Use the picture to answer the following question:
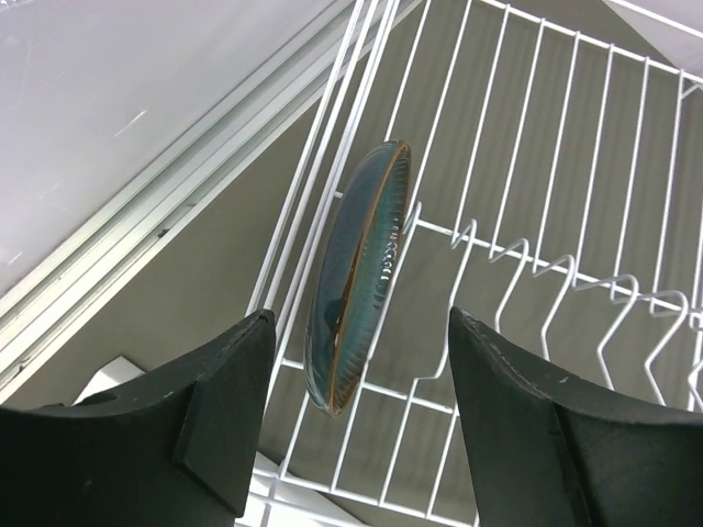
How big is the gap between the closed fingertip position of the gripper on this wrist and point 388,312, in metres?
0.139

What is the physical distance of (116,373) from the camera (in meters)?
0.245

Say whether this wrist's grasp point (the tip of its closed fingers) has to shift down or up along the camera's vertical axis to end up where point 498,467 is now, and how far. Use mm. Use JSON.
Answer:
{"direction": "down", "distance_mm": 26}

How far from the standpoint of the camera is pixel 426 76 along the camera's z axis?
1.056 feet

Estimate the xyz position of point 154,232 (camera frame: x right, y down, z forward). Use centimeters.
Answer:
(-13.8, -2.2, 29.1)

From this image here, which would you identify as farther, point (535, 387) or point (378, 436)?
point (378, 436)

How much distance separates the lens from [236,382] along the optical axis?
107mm

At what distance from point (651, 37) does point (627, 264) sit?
0.648 feet

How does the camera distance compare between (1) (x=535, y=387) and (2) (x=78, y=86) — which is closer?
(1) (x=535, y=387)

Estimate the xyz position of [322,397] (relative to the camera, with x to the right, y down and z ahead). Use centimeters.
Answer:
(-1.6, 6.0, 19.4)

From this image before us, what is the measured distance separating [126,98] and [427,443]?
28.6cm

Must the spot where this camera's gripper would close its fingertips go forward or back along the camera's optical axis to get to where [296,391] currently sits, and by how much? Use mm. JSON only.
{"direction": "forward", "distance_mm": 118}

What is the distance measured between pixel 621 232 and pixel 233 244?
0.285 m

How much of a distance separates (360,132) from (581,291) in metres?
0.197

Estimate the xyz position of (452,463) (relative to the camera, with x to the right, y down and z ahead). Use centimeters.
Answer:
(6.1, 12.9, 27.6)

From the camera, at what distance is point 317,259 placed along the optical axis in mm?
285

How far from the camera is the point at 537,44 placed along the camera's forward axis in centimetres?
33.8

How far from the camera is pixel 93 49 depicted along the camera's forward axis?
21.7 cm

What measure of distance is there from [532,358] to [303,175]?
0.226 metres

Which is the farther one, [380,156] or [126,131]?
[126,131]

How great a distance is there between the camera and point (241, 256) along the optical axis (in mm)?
280

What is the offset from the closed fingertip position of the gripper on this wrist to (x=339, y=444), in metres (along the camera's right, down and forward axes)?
(-0.012, 0.093, 0.117)

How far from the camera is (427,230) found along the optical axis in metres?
0.300

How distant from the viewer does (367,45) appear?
321mm

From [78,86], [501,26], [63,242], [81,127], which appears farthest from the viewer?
[501,26]

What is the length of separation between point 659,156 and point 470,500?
0.300 meters

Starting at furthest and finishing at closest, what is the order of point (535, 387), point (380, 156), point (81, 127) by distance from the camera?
point (81, 127), point (380, 156), point (535, 387)
